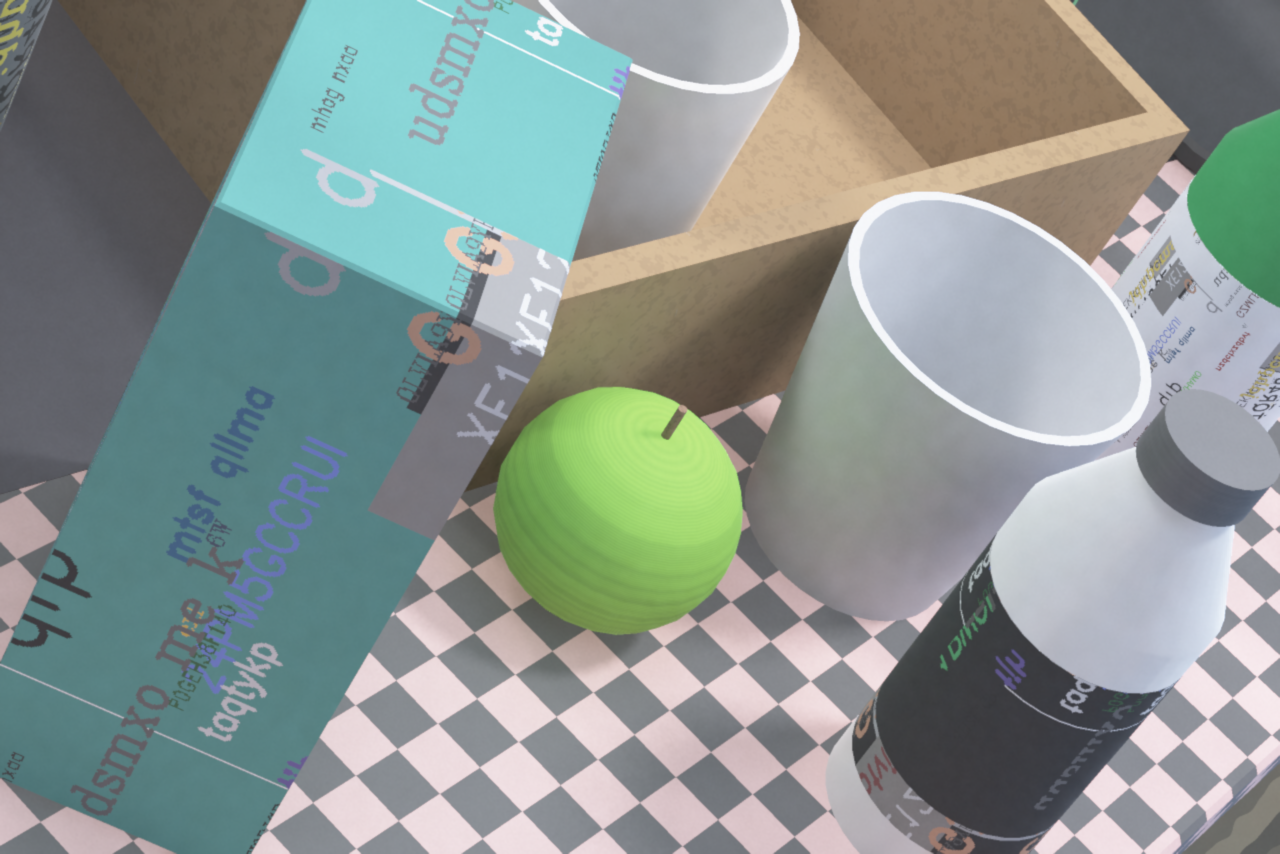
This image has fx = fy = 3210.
Question: Which object has the greater depth, the spot at pixel (x=1145, y=33) or the bottle at pixel (x=1055, y=642)?
Answer: the spot at pixel (x=1145, y=33)

Question: The cup at pixel (x=902, y=451) — depth?
Answer: 0.806 m

Question: From the camera, how far is the spot at pixel (x=1103, y=707)?
Answer: 0.748 m

Question: what is distance between the cup at pixel (x=902, y=451) and the bottle at pixel (x=1055, y=642)
Answer: 0.085 m

